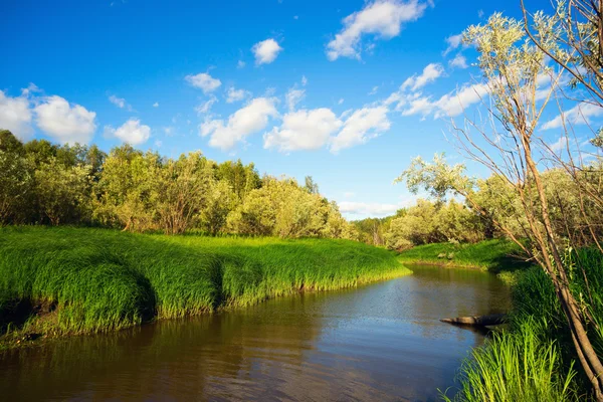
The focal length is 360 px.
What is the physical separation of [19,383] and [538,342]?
405 inches

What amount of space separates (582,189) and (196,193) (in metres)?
23.8

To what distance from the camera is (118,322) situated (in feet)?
35.8

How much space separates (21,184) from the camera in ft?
56.1

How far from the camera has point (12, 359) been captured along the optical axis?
8.34m

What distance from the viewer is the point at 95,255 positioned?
454 inches

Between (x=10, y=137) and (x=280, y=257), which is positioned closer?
(x=280, y=257)

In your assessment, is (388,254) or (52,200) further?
(388,254)

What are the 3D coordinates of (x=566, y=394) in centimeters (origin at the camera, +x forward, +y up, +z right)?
(525, -280, 384)

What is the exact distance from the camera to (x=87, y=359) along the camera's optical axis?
8.66 meters

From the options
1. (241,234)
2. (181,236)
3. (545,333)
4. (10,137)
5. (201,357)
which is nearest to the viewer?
(545,333)

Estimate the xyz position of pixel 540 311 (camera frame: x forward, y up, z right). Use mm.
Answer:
(8211, -2495, 5411)

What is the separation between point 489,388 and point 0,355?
1037cm

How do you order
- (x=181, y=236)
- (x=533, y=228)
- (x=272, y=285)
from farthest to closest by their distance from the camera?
1. (x=181, y=236)
2. (x=272, y=285)
3. (x=533, y=228)

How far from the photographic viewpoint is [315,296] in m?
18.5

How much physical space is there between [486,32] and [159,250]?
12996 millimetres

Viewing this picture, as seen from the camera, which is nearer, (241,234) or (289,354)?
(289,354)

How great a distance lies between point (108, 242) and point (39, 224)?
27.4ft

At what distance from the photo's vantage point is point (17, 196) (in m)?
17.2

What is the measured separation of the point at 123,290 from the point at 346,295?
1156 centimetres

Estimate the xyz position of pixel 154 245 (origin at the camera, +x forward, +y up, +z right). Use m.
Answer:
(14.40, -1.78, -5.85)

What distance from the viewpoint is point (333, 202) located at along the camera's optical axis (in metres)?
73.6

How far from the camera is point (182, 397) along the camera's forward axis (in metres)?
7.04
